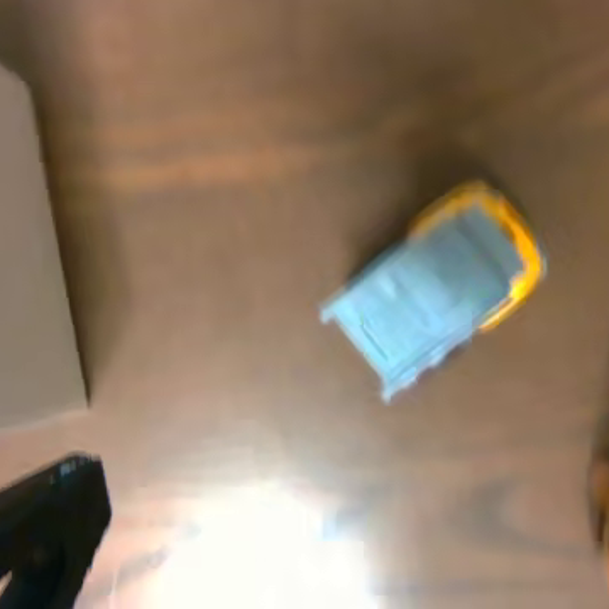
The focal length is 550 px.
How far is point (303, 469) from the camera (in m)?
0.294
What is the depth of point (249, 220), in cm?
29.9
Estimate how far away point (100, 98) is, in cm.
30.4
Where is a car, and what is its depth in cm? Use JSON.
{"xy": [435, 288], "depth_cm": 22.3}
